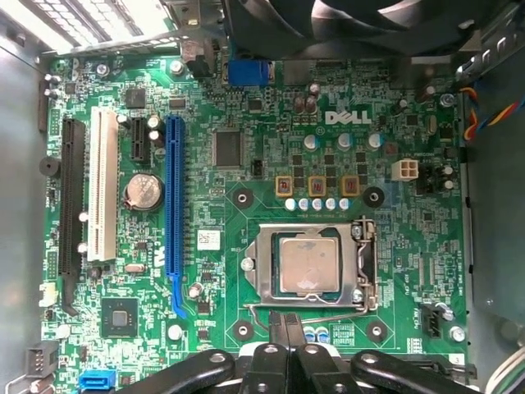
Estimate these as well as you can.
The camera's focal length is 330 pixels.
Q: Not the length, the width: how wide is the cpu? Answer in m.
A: 0.032m
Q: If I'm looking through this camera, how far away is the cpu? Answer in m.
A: 0.178m
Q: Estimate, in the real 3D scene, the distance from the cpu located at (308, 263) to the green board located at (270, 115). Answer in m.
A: 0.087m
